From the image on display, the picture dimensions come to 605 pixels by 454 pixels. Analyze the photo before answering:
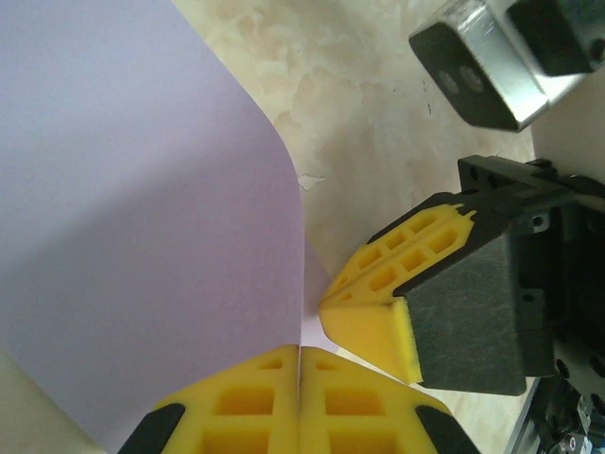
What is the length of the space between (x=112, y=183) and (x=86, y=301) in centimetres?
3.6

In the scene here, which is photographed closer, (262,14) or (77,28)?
(77,28)

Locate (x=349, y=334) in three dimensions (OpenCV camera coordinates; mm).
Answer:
(19, 37, 132)

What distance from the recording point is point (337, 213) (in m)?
0.170

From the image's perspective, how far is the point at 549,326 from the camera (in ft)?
0.390

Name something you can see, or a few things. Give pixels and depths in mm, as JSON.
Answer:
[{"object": "table", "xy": [359, 105], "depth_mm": 187}]

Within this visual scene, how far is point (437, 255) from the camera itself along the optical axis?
0.115 meters

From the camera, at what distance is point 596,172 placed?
0.116 m

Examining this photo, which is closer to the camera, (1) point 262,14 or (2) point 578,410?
(1) point 262,14

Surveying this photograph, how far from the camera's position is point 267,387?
71 millimetres

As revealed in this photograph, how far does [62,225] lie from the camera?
0.104 m

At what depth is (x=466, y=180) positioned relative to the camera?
0.165 meters

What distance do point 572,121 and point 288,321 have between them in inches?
4.65

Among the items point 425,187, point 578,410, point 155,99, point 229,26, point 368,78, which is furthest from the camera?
point 578,410

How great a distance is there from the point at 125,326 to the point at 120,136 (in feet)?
0.192

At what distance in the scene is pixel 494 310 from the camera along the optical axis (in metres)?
0.111

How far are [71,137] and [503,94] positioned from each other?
12.5cm

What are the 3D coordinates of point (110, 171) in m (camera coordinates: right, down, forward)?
(-0.057, -0.018, 0.113)
